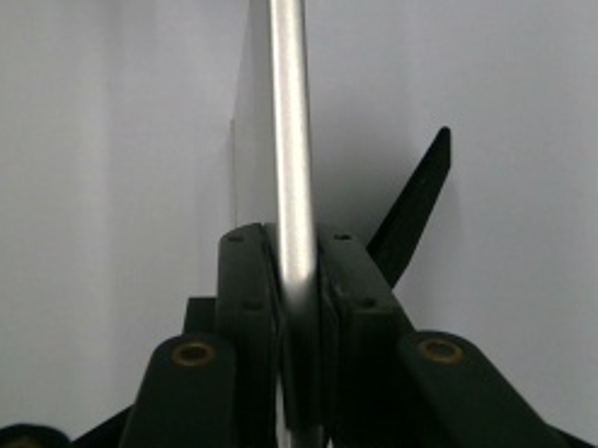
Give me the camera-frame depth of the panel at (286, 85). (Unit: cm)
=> Looks like 9.1 centimetres.
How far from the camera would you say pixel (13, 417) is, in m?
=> Around 0.230 metres.
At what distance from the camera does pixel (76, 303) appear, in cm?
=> Approximately 23.6 centimetres.
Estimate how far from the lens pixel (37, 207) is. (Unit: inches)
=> 9.4 inches or so.
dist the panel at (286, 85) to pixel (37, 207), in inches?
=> 7.6 inches
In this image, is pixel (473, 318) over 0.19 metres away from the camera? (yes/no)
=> yes
